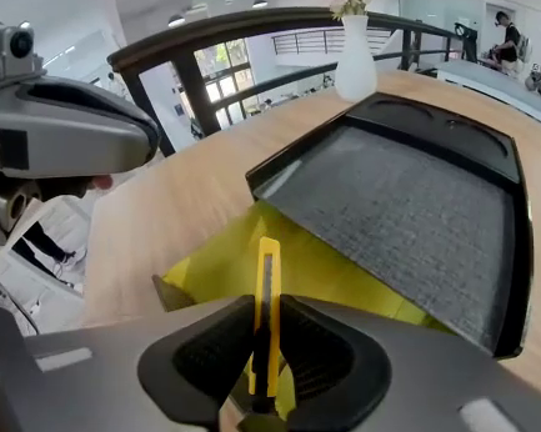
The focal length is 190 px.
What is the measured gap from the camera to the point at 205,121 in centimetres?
52.1

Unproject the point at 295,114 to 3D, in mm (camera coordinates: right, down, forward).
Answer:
(60, -239, 405)

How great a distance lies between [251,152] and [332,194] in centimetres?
22.2

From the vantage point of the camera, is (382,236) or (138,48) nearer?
(382,236)

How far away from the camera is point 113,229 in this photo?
26.0cm

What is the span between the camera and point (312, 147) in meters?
0.178

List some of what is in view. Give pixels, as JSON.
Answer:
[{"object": "yellow knife", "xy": [268, 301]}]

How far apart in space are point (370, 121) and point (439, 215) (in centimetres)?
12.2

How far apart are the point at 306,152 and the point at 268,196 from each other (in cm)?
6.4

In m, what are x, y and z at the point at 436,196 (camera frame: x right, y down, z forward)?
(0.128, -0.012, 0.118)

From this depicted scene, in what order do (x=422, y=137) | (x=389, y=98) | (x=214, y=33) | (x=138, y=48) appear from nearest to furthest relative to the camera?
(x=422, y=137), (x=389, y=98), (x=138, y=48), (x=214, y=33)

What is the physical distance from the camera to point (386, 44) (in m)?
2.613

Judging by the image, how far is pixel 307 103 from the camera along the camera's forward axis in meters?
0.440

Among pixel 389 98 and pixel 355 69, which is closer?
pixel 389 98

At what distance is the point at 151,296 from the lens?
18.1 centimetres

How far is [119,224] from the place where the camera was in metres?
0.265

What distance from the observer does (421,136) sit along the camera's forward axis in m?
0.145

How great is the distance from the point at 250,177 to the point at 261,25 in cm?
58.5
